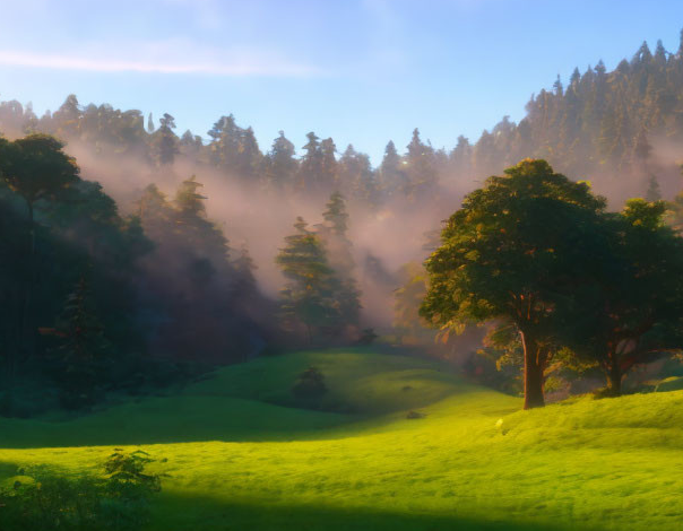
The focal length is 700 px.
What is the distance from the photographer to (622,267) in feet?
129

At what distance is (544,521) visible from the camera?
15067 millimetres

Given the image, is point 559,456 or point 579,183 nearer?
point 559,456

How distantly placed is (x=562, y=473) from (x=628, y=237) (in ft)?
78.1

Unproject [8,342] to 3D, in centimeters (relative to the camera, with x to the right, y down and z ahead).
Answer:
(-3098, 719, 6791)

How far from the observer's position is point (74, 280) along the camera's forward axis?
7165 cm

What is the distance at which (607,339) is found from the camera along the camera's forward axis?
132 feet

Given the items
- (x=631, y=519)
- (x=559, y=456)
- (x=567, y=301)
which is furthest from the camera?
(x=567, y=301)

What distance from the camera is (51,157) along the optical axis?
6625 centimetres

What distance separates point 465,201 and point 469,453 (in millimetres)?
17176

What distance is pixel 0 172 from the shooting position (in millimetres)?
65561

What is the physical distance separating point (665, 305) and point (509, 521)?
28974 millimetres

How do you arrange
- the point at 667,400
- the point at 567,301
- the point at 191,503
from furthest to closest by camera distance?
the point at 567,301
the point at 667,400
the point at 191,503

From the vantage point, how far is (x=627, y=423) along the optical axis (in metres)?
29.2

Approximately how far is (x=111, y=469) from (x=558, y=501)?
37.3ft

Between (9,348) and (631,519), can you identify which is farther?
(9,348)

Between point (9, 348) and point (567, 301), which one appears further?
point (9, 348)

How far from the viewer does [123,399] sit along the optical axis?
201 feet

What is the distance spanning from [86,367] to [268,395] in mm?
15463

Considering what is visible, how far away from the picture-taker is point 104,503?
49.9 feet

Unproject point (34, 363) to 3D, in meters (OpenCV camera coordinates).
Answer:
(-28.42, 9.05, 67.49)

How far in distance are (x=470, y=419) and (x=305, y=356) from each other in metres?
39.1

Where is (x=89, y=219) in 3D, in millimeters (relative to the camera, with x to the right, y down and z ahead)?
(-27752, -5112, 79561)
